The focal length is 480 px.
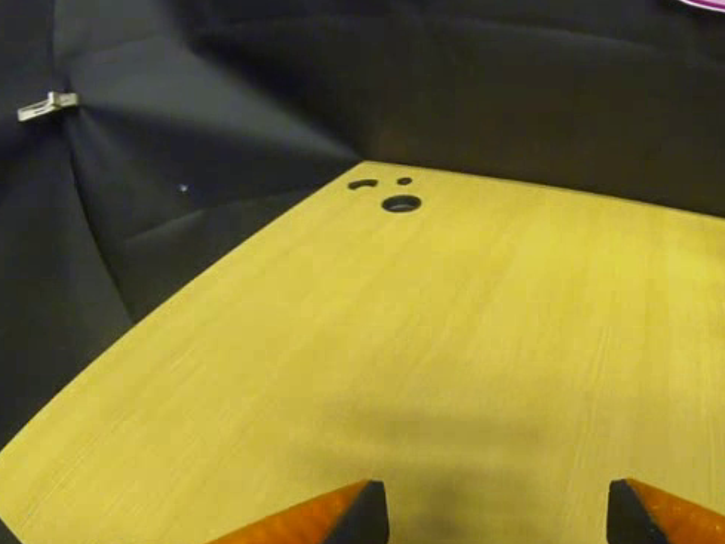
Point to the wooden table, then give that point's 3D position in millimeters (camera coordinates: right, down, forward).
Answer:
(518, 326), at (138, 56, 404)

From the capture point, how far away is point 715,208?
500mm

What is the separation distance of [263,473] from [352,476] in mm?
63

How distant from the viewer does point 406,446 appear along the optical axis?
308mm

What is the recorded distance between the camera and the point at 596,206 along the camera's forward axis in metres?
0.590

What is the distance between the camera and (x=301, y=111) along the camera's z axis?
0.704m

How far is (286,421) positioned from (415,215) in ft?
1.201

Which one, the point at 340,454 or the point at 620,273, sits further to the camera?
the point at 620,273

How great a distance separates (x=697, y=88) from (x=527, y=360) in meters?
0.410

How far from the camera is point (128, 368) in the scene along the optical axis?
0.405 meters

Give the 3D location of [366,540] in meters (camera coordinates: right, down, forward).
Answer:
(-0.005, 0.095, 0.130)

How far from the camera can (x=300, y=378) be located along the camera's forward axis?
379 millimetres

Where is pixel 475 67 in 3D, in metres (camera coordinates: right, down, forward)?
(0.125, -0.293, 0.533)

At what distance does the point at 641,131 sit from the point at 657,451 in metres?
0.438

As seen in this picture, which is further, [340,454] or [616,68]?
[616,68]

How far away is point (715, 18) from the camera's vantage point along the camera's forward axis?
13.26 inches

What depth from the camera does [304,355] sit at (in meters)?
0.404

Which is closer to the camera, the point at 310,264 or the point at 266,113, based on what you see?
the point at 310,264
